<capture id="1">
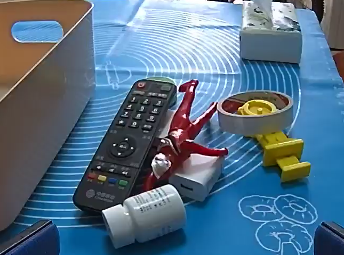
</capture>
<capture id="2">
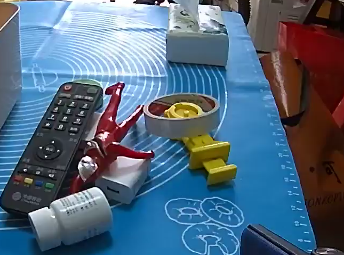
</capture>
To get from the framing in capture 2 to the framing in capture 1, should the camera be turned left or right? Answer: left
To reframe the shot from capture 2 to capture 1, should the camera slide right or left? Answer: left
